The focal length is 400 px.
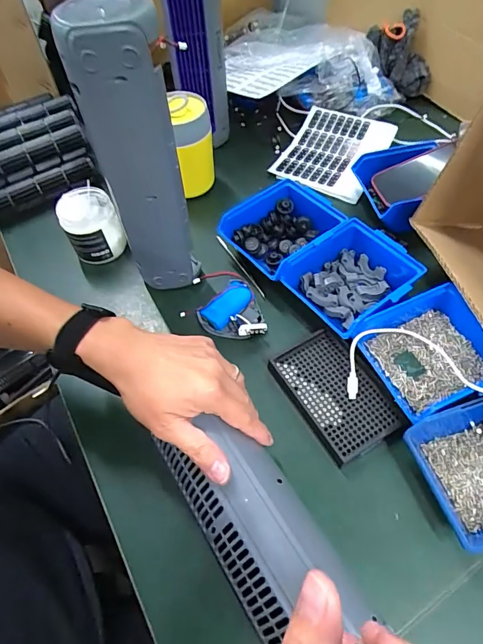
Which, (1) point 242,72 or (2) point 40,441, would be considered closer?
(2) point 40,441

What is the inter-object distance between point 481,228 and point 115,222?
49.0 centimetres

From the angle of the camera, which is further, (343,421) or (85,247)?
(85,247)

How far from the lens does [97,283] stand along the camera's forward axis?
1.953 feet

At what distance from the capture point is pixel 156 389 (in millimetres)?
338

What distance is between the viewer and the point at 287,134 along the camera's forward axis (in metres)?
0.744

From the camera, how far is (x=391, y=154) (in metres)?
0.600

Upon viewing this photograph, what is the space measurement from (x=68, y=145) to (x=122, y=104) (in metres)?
0.368

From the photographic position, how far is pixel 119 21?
0.291 m

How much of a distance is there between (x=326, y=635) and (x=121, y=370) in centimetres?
24.1

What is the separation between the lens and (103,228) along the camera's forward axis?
54.4 cm

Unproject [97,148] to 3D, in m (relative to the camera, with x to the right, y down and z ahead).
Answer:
(-0.147, -0.176, 0.405)

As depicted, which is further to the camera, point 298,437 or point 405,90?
point 405,90

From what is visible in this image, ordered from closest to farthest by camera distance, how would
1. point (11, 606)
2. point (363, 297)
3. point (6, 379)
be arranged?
point (11, 606), point (363, 297), point (6, 379)

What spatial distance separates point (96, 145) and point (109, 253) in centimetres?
19.9

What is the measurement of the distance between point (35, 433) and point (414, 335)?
527mm

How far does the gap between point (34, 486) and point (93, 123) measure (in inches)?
18.22

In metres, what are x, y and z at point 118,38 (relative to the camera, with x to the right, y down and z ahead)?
(-0.093, -0.213, 0.298)

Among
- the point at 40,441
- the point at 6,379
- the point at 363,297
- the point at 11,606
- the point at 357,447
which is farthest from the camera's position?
the point at 6,379

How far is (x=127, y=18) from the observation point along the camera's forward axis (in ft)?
0.960

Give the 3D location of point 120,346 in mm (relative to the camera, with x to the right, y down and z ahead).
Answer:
(-105, 22, 350)

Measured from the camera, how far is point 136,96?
34.2 cm

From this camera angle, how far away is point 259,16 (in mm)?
950
